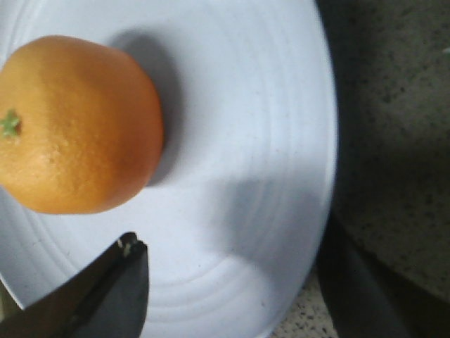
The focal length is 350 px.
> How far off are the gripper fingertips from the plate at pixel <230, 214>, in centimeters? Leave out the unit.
3.7
